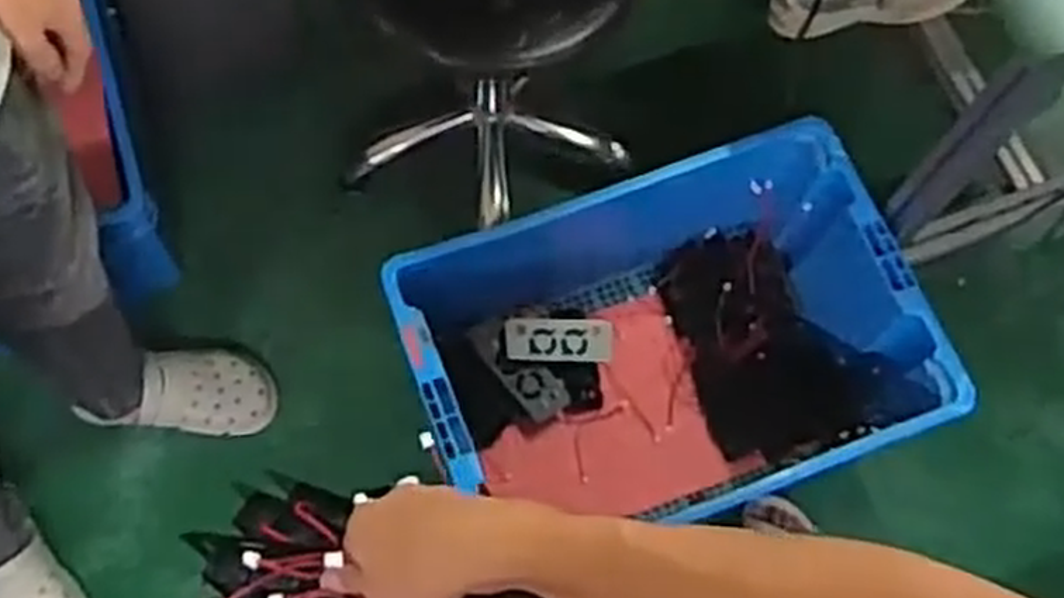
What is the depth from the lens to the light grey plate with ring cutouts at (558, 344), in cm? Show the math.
Edge pixels: (503, 339), (614, 341)
Real span across the view ≈ 15.2 cm
Span in pixels = √((614 - 503)² + (341 - 339)²) = 111 px
Focal length ≈ 1110 px
Depth = focal length · real span / span in pixels = 1110 · 15.2 / 111 = 152.0 cm
